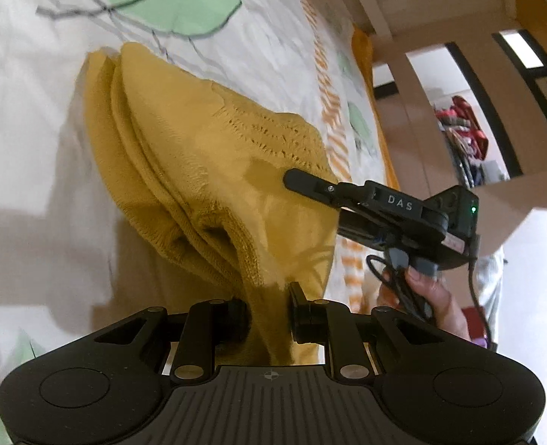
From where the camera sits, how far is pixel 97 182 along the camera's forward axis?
12.5cm

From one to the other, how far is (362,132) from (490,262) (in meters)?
0.811

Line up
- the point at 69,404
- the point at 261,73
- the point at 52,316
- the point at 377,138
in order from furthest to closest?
the point at 377,138 → the point at 261,73 → the point at 52,316 → the point at 69,404

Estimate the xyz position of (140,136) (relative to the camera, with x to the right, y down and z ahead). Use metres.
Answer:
(-0.065, -0.042, 0.123)

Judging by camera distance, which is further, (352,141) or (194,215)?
(352,141)

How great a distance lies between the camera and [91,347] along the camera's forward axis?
6.2cm

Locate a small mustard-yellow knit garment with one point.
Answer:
(206,154)

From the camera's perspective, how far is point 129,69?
0.116 m

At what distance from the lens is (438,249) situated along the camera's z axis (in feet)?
0.672

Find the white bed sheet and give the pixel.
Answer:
(18, 124)

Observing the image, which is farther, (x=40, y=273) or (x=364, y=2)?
(x=364, y=2)

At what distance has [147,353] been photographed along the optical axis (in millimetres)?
69

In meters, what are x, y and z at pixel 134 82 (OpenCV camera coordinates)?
(-0.069, -0.070, 0.115)

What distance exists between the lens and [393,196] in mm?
174

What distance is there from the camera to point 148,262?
143mm

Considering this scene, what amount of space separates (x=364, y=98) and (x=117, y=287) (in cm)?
90.6

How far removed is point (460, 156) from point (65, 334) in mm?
1605

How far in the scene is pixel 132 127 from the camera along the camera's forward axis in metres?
0.124

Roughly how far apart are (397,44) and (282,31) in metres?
0.993
